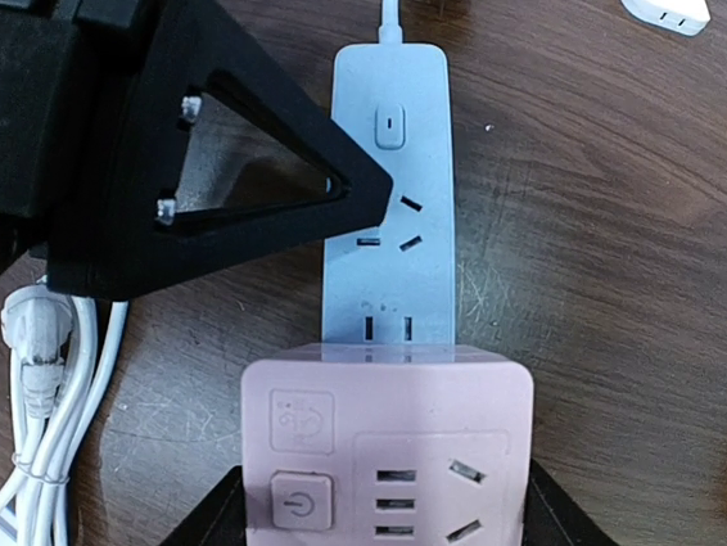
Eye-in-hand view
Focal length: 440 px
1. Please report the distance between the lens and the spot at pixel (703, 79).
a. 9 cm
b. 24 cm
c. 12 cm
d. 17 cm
d
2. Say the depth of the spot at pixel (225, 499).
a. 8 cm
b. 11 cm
a
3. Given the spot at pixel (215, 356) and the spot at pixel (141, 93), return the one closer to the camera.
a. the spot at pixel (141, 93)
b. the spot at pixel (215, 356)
a
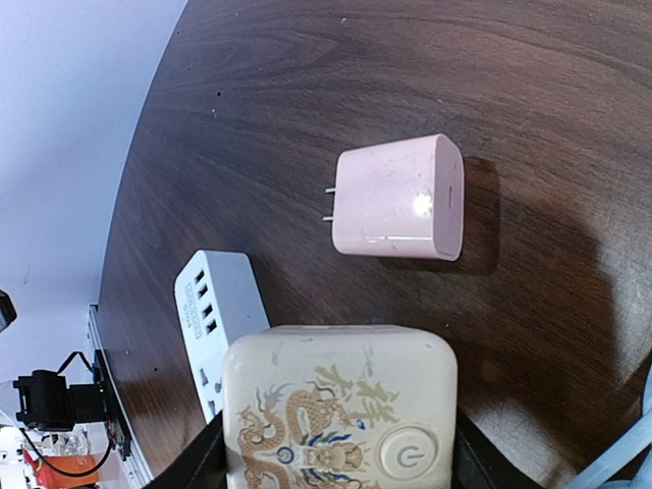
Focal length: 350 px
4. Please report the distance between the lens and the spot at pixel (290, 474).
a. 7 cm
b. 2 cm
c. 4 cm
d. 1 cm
a
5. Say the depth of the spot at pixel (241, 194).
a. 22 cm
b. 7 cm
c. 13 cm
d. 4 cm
a
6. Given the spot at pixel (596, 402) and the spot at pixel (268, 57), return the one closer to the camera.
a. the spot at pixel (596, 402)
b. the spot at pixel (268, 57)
a
